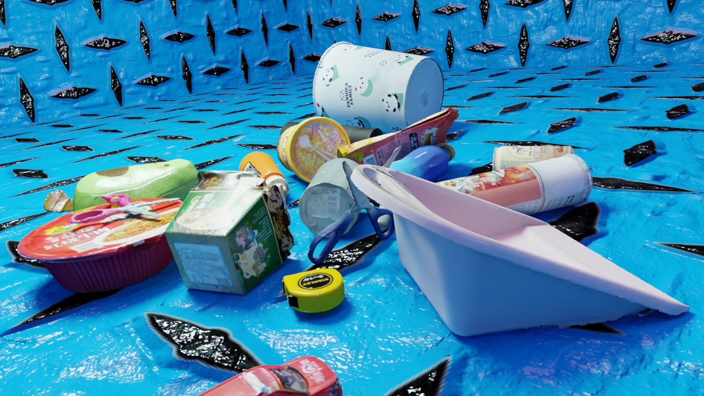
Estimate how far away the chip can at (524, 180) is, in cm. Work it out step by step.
Edges: (444, 186), (579, 157)
Real size across the line of sight ≈ 18.1 cm
Size in pixels = √((579 - 444)² + (186 - 157)²) = 138 px
Focal length ≈ 500 px
Distance = focal length · real size / size in pixels = 500 · 18.1 / 138 = 65.6 cm
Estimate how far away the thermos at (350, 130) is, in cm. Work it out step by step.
Edges: (283, 126), (377, 136)
Real size across the line of sight ≈ 20.7 cm
Size in pixels = √((377 - 283)² + (136 - 126)²) = 95 px
Distance = focal length · real size / size in pixels = 500 · 20.7 / 95 = 108.9 cm
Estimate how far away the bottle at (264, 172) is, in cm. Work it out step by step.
Edges: (241, 160), (289, 189)
Real size across the line of sight ≈ 9.6 cm
Size in pixels = √((289 - 241)² + (189 - 160)²) = 56 px
Distance = focal length · real size / size in pixels = 500 · 9.6 / 56 = 85.7 cm
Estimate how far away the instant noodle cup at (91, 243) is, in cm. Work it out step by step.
Edges: (17, 246), (181, 205)
Real size across the line of sight ≈ 20.9 cm
Size in pixels = √((181 - 17)² + (246 - 205)²) = 169 px
Distance = focal length · real size / size in pixels = 500 · 20.9 / 169 = 61.8 cm
